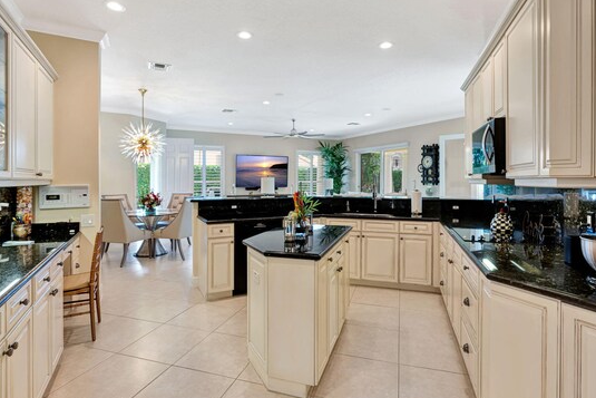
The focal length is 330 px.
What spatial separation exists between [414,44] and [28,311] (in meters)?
3.90

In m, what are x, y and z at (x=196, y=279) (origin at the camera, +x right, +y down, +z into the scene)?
(-1.35, 1.06, 4.42)

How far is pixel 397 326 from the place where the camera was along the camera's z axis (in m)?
3.21

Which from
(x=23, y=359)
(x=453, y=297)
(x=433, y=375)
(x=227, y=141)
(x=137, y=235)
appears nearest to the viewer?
(x=23, y=359)

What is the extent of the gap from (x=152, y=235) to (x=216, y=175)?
138 inches

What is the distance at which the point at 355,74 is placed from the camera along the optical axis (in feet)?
14.7

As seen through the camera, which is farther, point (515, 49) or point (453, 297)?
point (453, 297)

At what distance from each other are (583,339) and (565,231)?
1.27m

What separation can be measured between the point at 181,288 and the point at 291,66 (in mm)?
3230

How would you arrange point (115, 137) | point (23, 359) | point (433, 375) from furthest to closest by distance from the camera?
point (115, 137) → point (433, 375) → point (23, 359)

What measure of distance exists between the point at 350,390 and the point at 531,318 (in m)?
1.25

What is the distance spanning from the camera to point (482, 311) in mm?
1881

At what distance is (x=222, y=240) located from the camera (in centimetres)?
391

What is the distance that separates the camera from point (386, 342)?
2.89 m

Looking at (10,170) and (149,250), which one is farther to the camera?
(149,250)

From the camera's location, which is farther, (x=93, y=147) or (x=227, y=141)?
(x=227, y=141)

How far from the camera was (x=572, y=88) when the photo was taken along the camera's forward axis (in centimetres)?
152

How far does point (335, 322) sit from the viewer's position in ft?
8.55

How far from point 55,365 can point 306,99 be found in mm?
5022

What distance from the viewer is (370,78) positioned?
465 centimetres

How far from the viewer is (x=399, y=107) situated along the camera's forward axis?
642 centimetres

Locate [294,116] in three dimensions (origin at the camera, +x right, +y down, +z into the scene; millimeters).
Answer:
(-76, -1867, 7387)

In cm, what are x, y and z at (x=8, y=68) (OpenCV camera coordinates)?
(-197, -89, 221)
